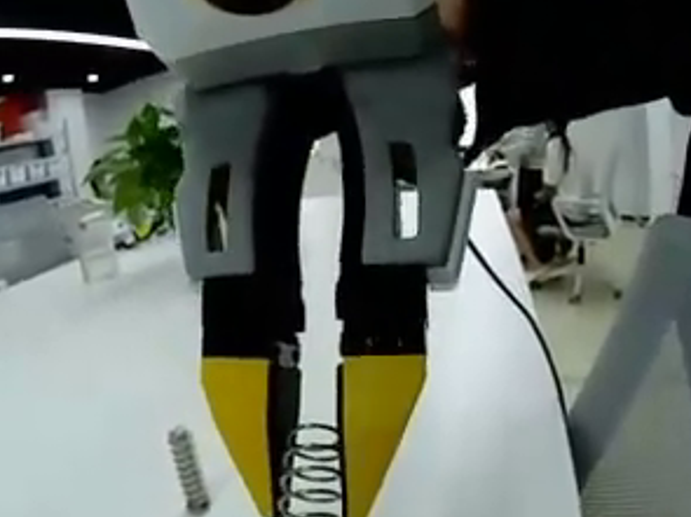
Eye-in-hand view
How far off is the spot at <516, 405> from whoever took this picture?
~36.2 cm

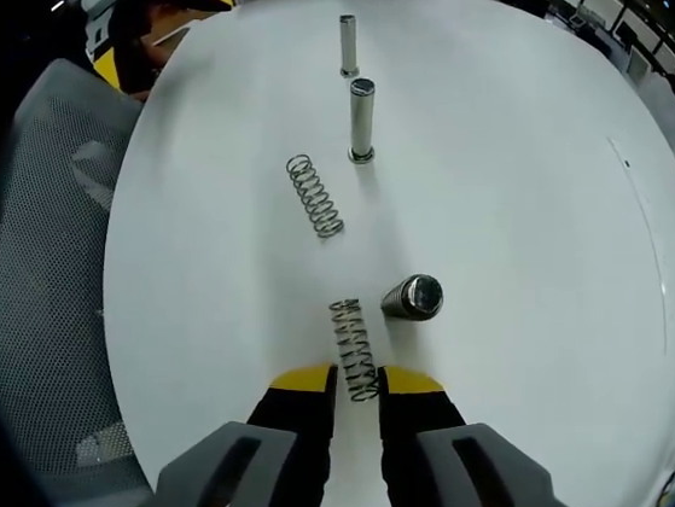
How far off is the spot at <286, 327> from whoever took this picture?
~13.2 cm

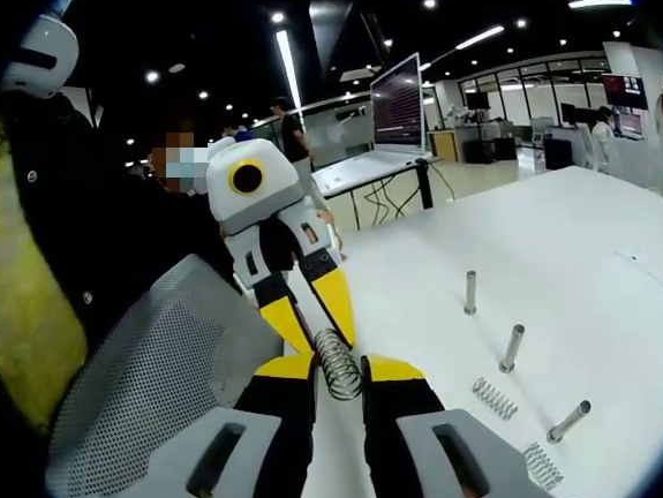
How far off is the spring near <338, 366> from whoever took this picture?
~11.0 cm

